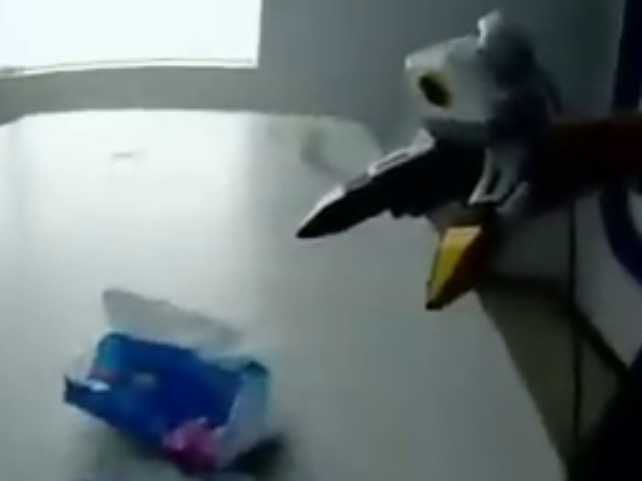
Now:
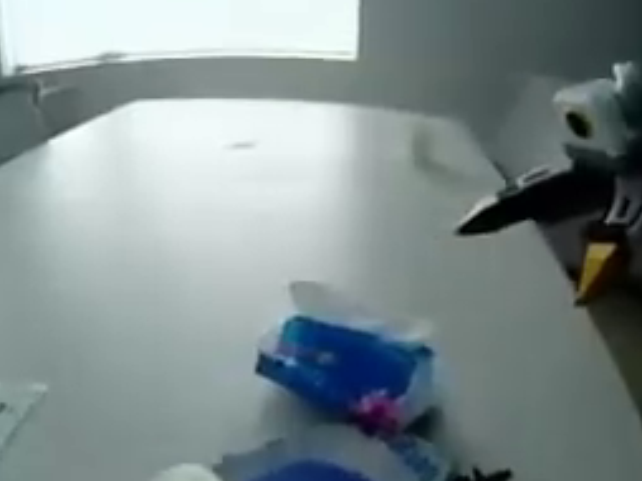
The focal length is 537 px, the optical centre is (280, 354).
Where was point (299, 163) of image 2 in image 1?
[174, 170]
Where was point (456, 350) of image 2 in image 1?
[312, 366]
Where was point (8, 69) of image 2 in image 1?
out of view
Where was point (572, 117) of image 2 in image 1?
[426, 83]
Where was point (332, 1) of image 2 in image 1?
[234, 6]
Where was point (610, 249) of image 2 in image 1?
[473, 234]
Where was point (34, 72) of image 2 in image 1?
out of view
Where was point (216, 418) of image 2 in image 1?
[25, 456]
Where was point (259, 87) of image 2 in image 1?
[157, 98]
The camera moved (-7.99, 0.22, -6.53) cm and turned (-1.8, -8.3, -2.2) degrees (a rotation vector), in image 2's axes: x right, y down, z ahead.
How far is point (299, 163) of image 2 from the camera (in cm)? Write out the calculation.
In image 1: (174, 170)
Lens distortion: too large to triangulate
Depth ≈ 97.4 cm
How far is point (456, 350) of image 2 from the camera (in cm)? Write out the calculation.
In image 1: (312, 366)
Lens distortion: too large to triangulate
Depth ≈ 50.3 cm
